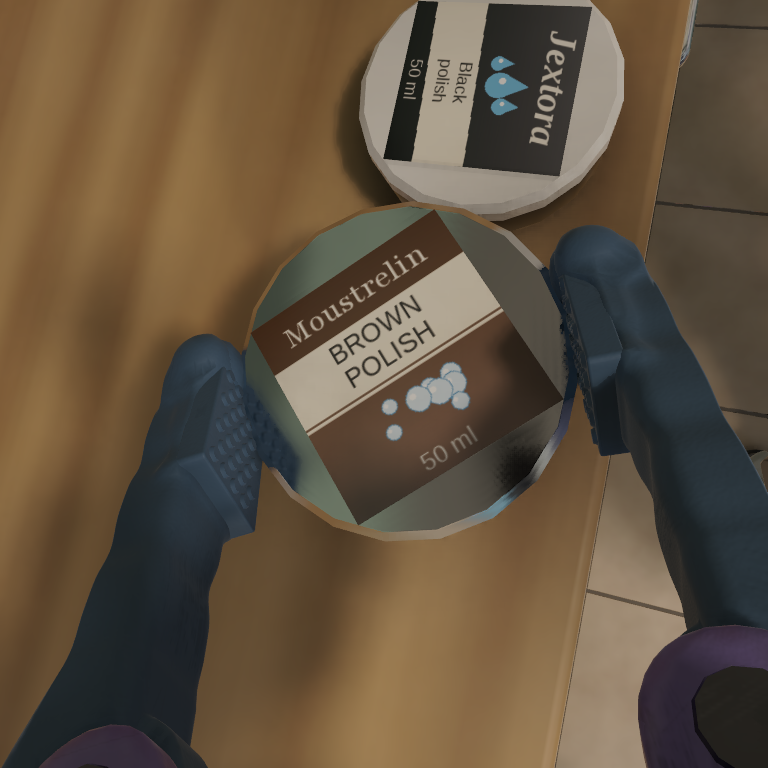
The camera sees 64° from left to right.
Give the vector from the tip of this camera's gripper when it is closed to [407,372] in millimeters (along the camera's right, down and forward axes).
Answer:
(2, 7, -10)

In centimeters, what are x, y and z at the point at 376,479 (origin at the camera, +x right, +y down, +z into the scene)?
(-0.2, 1.9, 12.3)

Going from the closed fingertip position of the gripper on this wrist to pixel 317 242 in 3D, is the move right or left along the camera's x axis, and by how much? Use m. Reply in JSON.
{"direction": "left", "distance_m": 0.018}

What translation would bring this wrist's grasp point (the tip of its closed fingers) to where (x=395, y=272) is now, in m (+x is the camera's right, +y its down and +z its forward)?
(-0.001, -0.014, -0.007)

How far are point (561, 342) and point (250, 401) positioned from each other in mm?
66

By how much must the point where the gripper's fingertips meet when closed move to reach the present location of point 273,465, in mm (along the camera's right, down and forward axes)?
(-27, 26, -6)

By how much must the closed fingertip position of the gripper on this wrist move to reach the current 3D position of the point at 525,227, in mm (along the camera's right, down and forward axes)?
(38, -37, 45)

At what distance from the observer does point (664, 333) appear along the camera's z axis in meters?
0.097

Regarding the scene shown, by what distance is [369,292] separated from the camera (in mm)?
129

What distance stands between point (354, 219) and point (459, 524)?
0.222ft

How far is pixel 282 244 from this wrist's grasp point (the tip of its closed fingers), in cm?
7.9

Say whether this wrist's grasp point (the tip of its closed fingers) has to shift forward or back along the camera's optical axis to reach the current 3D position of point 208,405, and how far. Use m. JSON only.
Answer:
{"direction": "back", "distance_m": 0.018}

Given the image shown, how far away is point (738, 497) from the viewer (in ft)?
0.226

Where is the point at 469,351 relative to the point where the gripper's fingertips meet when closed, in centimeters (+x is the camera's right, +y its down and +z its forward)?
(1.4, 0.2, -1.3)

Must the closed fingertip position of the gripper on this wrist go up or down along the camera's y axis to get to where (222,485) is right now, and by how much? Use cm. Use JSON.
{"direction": "down", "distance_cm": 2.7}

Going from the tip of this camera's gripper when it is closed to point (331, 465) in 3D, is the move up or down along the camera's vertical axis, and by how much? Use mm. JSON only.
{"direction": "down", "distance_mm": 26}

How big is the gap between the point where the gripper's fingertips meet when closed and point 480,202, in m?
0.052

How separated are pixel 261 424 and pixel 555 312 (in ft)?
0.213

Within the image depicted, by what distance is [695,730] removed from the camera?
0.165 feet

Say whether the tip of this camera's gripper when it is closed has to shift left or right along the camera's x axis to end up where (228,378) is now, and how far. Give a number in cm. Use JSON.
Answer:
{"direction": "left", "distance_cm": 3.6}
